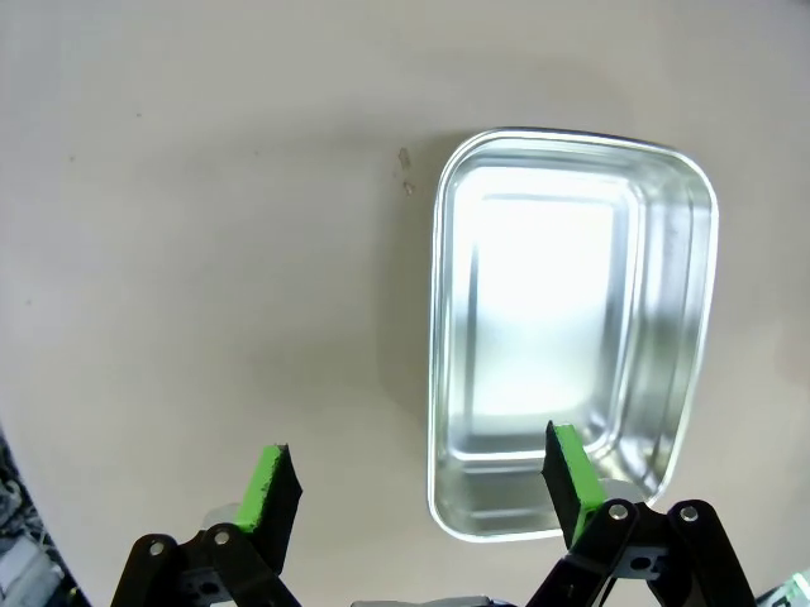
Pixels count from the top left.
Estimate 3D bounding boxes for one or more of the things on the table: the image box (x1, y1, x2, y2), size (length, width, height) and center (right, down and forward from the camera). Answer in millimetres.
silver metal tray: [428, 129, 718, 541], [184, 125, 53], [75, 17, 209] mm

